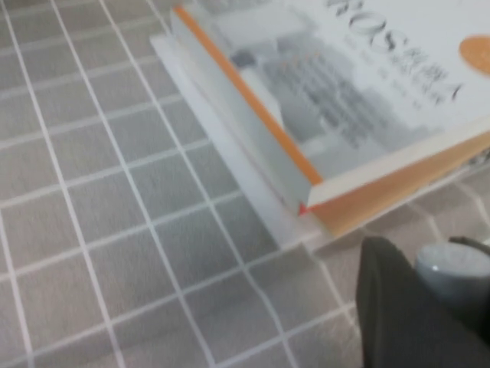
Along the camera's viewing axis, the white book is 293 millimeters out.
